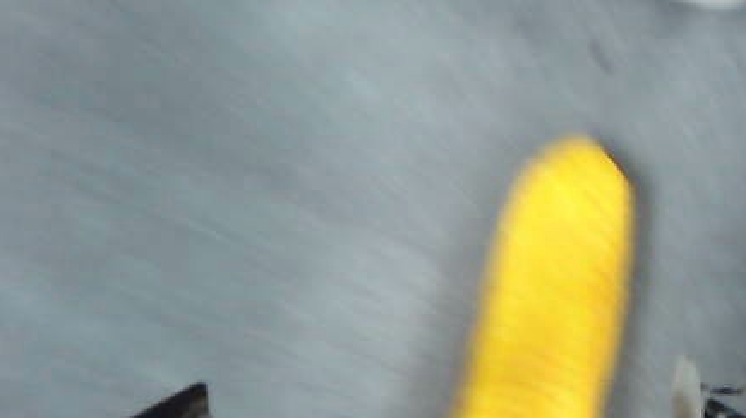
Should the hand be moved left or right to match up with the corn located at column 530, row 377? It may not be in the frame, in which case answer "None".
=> Right
